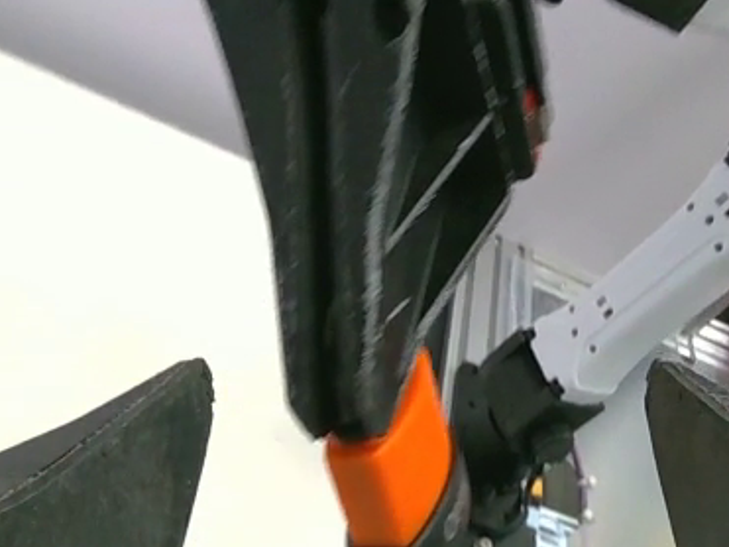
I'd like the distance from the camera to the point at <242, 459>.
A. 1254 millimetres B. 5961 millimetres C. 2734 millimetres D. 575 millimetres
D.
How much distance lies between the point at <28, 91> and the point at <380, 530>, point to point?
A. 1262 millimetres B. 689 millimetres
B.
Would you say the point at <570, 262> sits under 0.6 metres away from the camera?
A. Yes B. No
B.
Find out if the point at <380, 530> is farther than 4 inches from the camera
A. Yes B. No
A.
